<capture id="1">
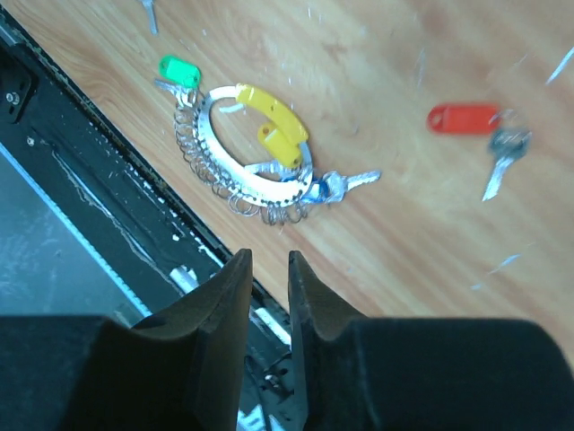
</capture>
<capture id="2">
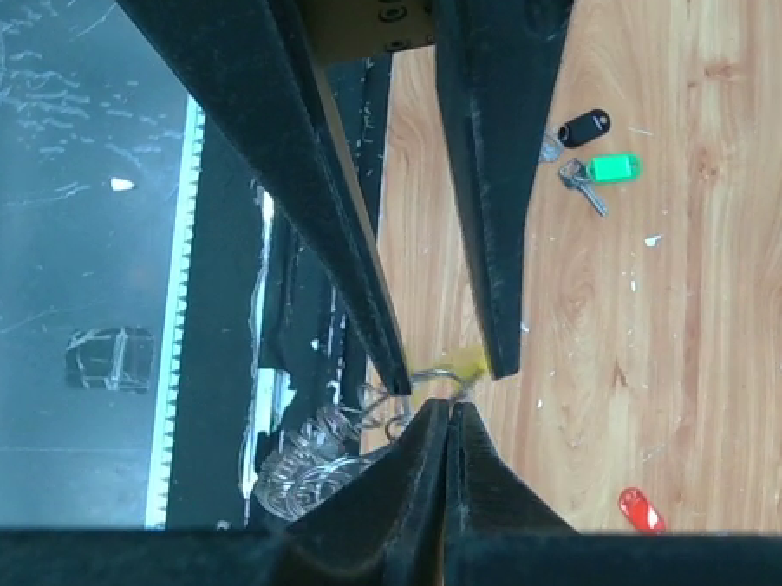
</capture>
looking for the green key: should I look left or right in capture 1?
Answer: left
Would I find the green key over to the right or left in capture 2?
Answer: right
